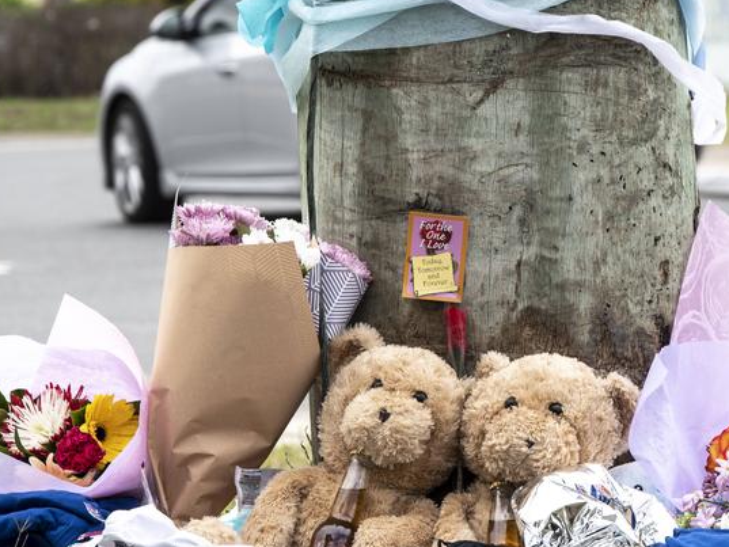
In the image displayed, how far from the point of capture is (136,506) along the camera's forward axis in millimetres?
3722

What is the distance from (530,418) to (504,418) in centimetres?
5

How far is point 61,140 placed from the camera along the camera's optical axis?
21.1 m

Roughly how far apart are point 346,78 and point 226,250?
1.55ft

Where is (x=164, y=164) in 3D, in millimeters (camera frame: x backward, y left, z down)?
(-11342, 1286, -700)

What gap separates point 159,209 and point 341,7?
26.6 ft

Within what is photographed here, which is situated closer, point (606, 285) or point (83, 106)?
point (606, 285)

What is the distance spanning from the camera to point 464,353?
12.3ft

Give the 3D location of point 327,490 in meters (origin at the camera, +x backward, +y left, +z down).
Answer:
(-3.55, 0.07, 0.44)

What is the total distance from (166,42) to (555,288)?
796cm

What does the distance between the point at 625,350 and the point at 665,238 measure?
26cm

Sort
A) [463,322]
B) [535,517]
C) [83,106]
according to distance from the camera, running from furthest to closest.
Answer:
[83,106], [463,322], [535,517]

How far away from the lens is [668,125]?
376 centimetres

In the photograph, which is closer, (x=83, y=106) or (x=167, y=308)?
(x=167, y=308)

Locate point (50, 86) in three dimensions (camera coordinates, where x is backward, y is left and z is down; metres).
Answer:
(-26.88, 4.79, -2.86)

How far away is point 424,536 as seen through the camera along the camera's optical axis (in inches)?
134

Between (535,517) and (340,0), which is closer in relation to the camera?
(535,517)

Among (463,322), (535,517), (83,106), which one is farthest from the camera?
(83,106)

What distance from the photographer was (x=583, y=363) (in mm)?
3627

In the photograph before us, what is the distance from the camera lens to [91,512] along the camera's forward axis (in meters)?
3.57

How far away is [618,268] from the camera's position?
3727 millimetres

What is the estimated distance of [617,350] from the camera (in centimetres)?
374

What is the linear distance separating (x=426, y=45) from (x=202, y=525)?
1.09m
